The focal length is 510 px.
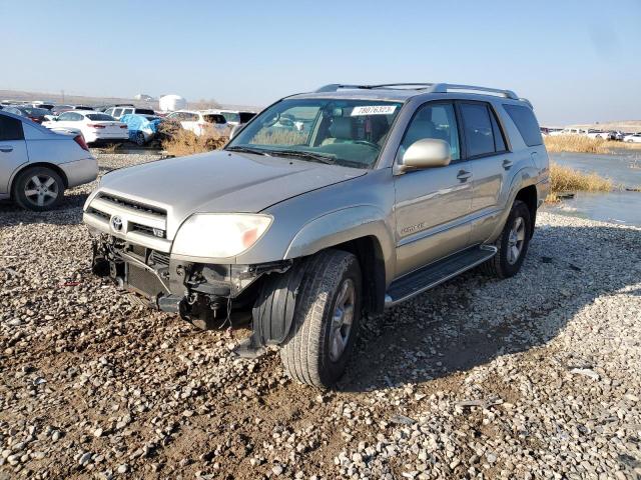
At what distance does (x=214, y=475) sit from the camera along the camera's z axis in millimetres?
2482

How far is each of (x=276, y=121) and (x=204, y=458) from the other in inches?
116

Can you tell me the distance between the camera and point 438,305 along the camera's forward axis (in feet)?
15.9

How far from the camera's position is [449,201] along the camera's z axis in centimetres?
421

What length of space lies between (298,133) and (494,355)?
2352mm

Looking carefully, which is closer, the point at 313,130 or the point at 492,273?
the point at 313,130

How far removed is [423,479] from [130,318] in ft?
8.68

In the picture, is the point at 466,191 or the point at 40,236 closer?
the point at 466,191

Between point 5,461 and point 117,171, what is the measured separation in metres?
2.06

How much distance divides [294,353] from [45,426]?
1.40m

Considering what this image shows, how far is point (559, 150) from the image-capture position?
34562 mm

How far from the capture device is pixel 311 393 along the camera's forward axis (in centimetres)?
323

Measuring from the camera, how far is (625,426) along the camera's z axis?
3111 millimetres

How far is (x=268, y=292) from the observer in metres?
2.88

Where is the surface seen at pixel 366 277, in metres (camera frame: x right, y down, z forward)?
(0.31, 0.26, 3.52)

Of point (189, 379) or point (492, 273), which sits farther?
point (492, 273)

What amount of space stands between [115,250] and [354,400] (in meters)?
1.77

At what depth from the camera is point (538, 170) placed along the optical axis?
5852 mm

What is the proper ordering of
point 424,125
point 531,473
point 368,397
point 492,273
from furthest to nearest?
point 492,273
point 424,125
point 368,397
point 531,473

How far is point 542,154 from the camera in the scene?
6047mm

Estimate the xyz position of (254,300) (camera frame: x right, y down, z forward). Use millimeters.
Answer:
(-379, 350, 2955)

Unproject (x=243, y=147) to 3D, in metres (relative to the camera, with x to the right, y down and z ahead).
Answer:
(-0.65, -0.79, 4.34)

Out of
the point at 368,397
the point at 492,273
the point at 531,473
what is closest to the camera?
the point at 531,473
